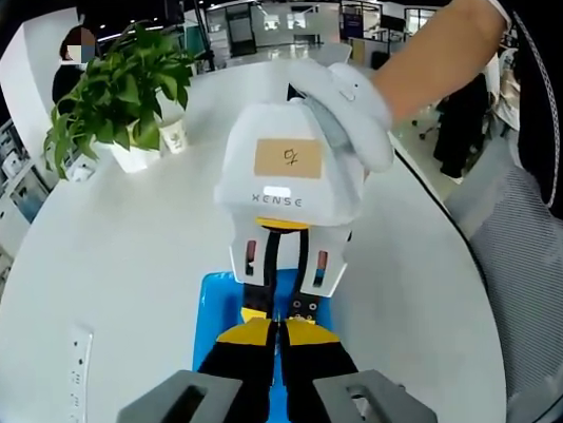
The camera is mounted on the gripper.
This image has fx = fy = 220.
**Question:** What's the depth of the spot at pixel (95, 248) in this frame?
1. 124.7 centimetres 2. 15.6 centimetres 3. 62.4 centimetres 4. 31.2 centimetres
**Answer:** 4

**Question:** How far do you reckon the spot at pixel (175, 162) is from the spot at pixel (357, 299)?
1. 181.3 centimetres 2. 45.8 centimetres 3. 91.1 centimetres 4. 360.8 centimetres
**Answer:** 2

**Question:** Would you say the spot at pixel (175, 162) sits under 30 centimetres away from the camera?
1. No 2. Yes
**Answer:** 1

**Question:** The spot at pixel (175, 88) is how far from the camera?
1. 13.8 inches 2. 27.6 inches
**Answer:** 1

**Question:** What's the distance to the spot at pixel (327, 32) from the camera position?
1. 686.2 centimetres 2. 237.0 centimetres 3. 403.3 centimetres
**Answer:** 3

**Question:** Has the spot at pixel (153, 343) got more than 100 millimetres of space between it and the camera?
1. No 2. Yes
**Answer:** 2

